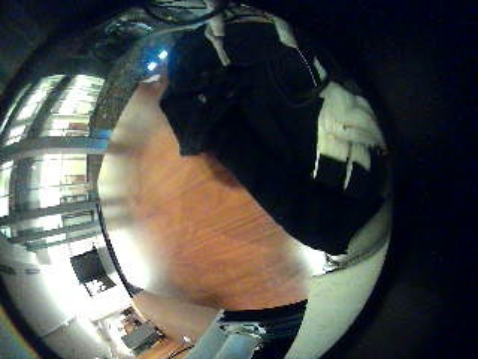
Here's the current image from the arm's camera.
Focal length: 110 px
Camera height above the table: 12.6 cm
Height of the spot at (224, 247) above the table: 0.0 cm
